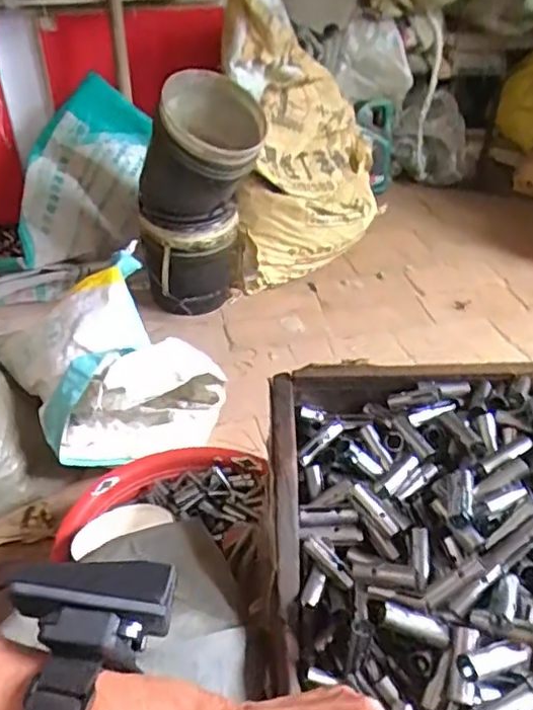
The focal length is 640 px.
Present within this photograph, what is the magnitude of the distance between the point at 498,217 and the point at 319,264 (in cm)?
63.8

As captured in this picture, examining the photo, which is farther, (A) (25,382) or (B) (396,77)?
(B) (396,77)

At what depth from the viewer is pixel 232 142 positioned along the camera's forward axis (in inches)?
57.44

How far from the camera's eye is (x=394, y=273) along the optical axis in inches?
68.44

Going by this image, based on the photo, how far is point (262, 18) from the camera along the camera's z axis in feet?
5.050

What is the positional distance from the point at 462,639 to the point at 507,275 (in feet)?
4.944

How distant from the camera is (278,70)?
64.20 inches

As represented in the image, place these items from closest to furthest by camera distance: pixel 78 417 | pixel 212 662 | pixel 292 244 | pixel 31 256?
pixel 212 662
pixel 78 417
pixel 31 256
pixel 292 244

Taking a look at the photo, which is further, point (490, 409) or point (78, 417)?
point (78, 417)

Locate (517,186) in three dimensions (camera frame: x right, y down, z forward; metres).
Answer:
(0.837, -0.561, 2.149)

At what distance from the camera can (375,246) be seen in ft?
5.865

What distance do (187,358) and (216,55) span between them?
124.5cm

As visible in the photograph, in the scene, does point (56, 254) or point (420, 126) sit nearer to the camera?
point (56, 254)

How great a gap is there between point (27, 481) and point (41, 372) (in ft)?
0.569

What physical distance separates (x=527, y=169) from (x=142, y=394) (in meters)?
1.654

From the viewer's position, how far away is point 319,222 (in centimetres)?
162.3

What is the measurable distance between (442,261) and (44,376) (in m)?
1.164

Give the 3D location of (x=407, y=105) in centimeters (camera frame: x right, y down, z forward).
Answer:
(47.5, -83.8, 217.2)

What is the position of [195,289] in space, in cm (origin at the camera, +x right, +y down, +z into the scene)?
(-17.3, -15.9, 155.2)

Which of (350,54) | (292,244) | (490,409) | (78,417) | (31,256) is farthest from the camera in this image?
(350,54)

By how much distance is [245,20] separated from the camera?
1.571 meters

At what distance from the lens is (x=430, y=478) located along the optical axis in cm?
40.9

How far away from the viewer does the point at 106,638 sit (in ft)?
0.856
